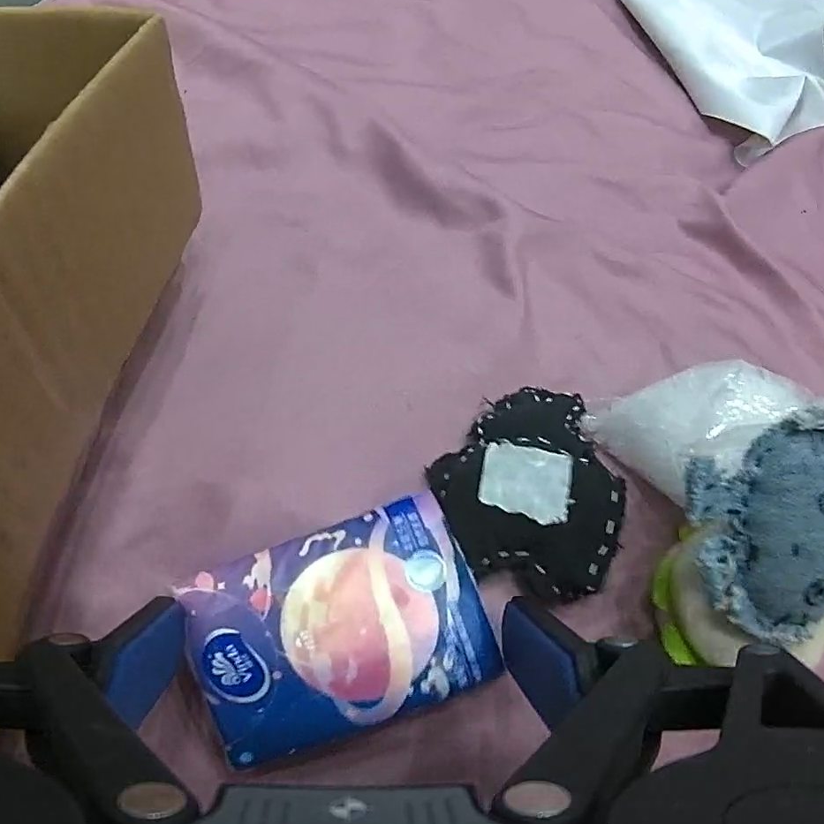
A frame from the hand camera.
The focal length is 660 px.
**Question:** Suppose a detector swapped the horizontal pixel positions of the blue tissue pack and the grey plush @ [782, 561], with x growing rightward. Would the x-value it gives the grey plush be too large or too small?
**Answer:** too small

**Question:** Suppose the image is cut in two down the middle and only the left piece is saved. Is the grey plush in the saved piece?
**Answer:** no

